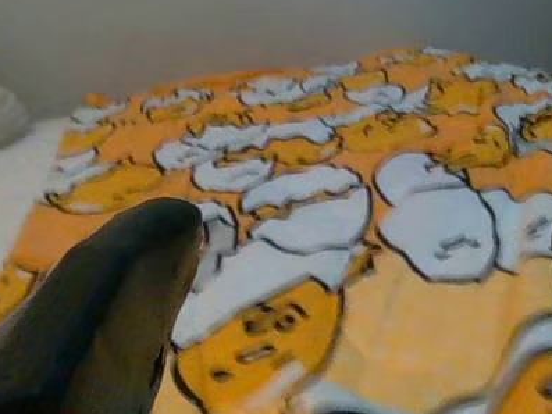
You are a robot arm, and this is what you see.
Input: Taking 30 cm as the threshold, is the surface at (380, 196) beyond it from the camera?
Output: Yes
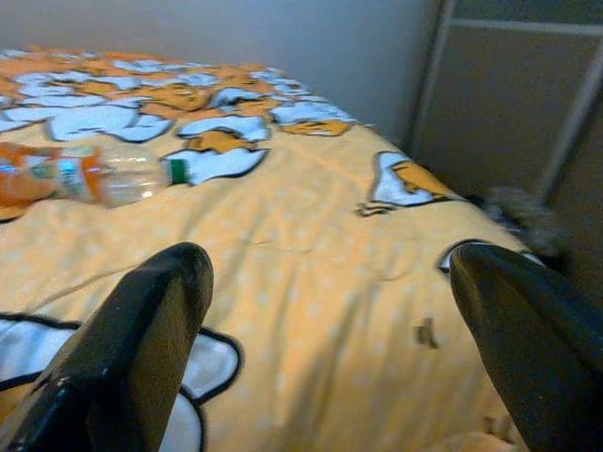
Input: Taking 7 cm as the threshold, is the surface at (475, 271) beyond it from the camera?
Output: Yes
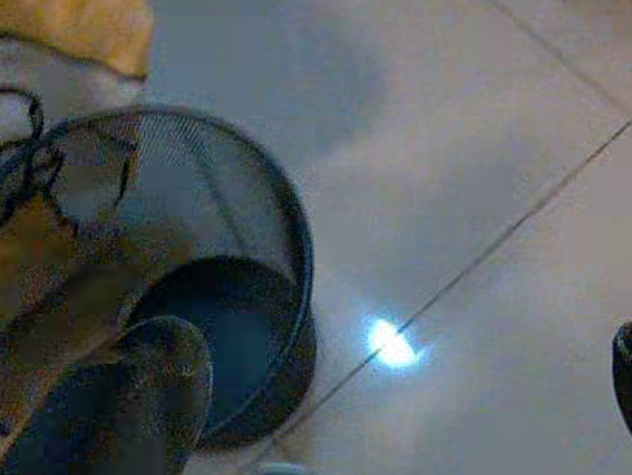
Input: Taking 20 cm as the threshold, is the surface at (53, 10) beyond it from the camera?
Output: Yes
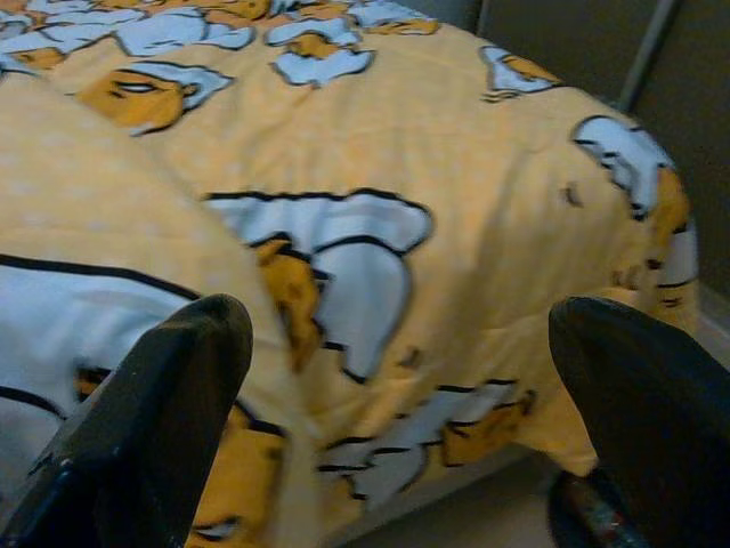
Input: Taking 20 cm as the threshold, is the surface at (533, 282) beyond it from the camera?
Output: Yes
